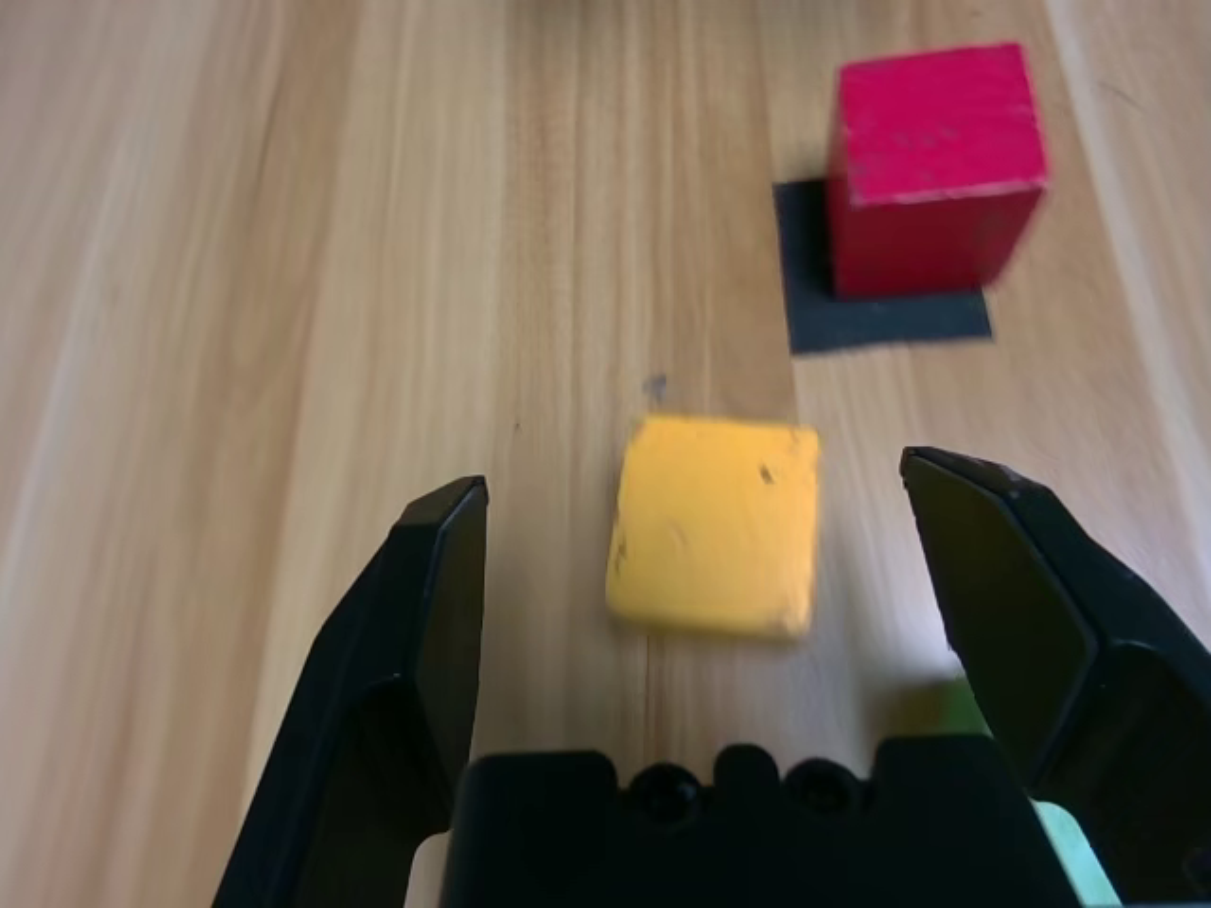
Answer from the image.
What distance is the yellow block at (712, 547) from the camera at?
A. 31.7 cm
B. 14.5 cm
B. 14.5 cm
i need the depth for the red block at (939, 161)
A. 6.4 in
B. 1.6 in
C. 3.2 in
A. 6.4 in
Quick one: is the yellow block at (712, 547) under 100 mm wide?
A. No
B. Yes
B. Yes
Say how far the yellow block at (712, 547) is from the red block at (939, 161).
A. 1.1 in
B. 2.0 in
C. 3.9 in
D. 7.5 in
C. 3.9 in
